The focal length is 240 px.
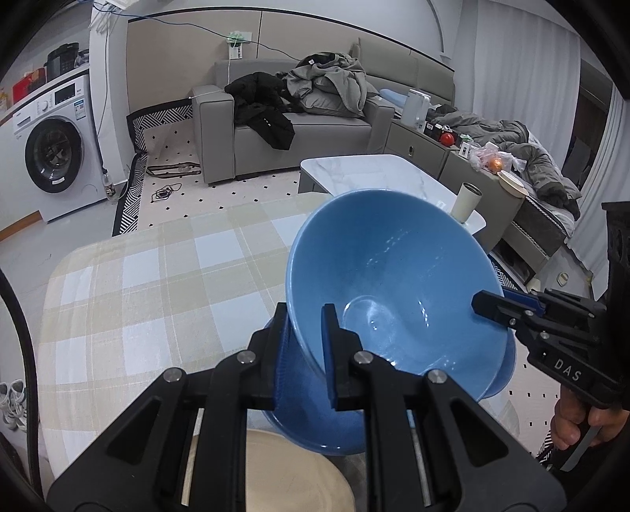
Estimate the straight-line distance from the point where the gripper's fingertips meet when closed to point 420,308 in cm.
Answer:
13.8

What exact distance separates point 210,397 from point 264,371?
23 mm

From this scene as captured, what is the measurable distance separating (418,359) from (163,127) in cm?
292.7

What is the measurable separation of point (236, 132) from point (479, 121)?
260.4 centimetres

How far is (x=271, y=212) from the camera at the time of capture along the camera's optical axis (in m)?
0.678

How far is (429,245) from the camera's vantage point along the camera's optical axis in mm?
210

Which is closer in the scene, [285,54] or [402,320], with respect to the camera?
[402,320]

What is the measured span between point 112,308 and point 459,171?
1.960 m

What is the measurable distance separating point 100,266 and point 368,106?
247.8 cm

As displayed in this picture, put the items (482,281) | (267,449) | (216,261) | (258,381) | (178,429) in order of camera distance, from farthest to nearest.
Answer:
1. (216,261)
2. (267,449)
3. (482,281)
4. (258,381)
5. (178,429)

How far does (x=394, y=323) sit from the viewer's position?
21.0cm

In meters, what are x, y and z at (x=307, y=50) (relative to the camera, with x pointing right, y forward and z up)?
(0.022, 1.713, 1.905)

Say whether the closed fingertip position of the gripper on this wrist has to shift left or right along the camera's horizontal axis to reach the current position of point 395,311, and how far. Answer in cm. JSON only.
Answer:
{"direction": "right", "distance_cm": 8.7}

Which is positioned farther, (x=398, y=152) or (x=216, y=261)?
(x=398, y=152)

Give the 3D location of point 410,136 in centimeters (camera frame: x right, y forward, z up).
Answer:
(86.2, 168.1, 93.3)

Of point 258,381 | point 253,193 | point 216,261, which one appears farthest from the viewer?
point 253,193

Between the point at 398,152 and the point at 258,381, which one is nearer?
the point at 258,381

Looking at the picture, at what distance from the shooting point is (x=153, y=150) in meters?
2.191

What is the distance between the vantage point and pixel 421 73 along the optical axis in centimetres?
238.6

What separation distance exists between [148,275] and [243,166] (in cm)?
160.6

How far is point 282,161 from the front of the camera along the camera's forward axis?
200.4 cm

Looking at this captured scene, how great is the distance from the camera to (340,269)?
201mm

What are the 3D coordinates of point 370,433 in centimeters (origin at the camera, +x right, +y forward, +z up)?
(1.8, 5.2, -5.2)

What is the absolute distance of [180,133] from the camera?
224.6 centimetres

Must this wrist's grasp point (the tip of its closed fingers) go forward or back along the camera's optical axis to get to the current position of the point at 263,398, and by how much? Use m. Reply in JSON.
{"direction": "back", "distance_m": 0.064}

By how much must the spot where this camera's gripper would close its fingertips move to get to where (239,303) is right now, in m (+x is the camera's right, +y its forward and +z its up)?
(-0.131, 0.328, -0.070)

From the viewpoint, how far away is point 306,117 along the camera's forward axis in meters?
2.006
